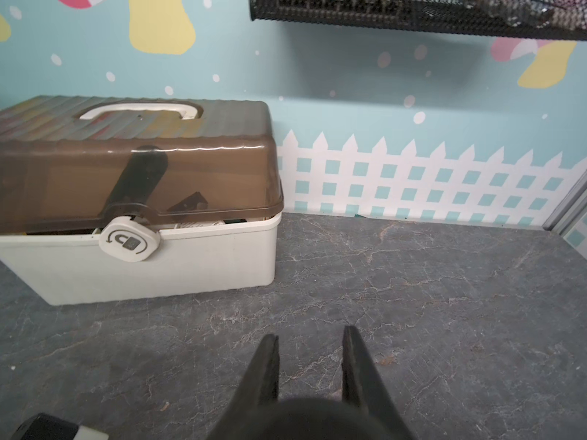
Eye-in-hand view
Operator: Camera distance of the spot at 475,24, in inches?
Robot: 9.0
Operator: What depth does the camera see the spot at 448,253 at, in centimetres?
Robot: 47.0
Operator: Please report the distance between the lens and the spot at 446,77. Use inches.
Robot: 16.0
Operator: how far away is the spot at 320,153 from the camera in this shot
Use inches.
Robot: 19.7
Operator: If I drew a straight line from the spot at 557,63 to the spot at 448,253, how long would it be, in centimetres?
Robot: 34.5
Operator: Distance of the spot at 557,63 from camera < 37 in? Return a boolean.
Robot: true
